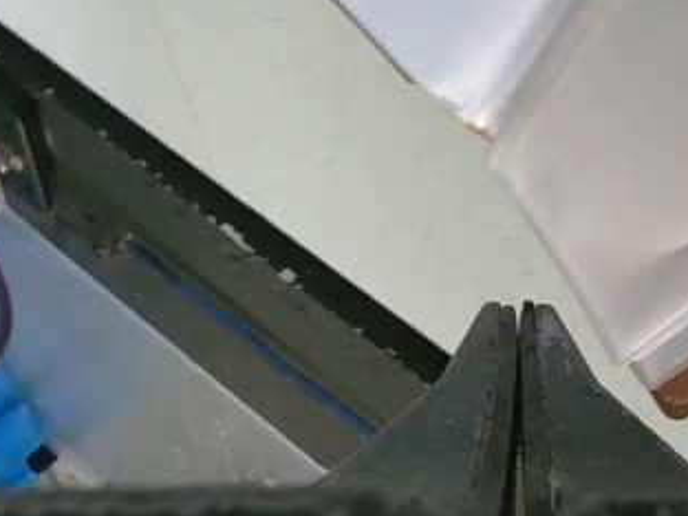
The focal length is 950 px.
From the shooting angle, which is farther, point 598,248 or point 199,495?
point 598,248

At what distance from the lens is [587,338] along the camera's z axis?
247mm

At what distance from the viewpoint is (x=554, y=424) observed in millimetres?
92

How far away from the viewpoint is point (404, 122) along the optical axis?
0.810 ft

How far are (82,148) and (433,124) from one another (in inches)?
7.95

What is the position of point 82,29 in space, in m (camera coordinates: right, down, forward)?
(-0.086, -0.078, 0.339)

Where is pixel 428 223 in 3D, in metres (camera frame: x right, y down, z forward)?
(0.024, -0.010, 0.267)

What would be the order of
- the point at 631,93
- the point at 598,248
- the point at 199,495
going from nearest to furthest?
the point at 199,495 → the point at 631,93 → the point at 598,248

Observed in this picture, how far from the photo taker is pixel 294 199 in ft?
1.023

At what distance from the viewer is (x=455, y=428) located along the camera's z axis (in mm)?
93

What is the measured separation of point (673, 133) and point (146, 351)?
38.0 cm

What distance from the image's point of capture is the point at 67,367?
630 millimetres

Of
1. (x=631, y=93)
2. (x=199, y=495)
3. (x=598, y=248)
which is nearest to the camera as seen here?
(x=199, y=495)

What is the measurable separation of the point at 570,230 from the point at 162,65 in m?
0.166

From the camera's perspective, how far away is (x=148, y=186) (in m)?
0.377

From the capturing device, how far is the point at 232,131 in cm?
31.1

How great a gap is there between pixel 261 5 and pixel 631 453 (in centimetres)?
20.0

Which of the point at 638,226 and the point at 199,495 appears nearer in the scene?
the point at 199,495

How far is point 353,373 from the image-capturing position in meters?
0.355

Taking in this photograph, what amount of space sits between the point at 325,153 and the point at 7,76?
177 mm

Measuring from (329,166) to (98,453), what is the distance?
0.502 m

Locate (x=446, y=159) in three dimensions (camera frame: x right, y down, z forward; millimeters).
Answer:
(27, -25, 244)
